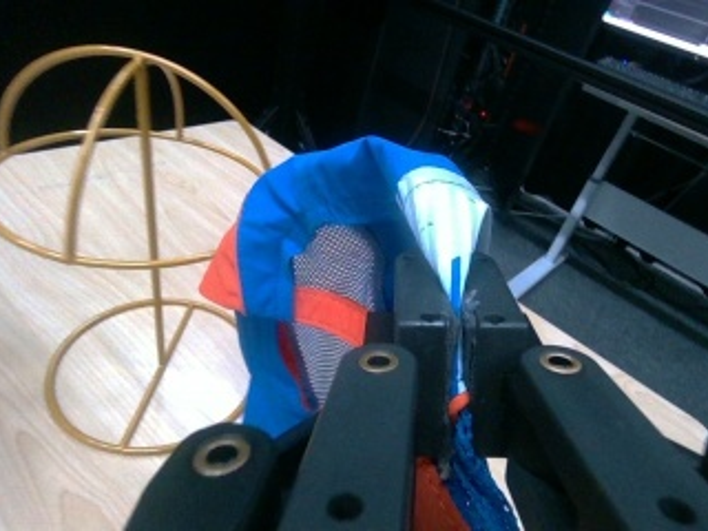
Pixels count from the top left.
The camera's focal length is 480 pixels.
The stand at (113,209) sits 0.57m from the camera.
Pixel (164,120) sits 1.53m from the camera.
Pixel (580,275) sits 1.83m from the camera.
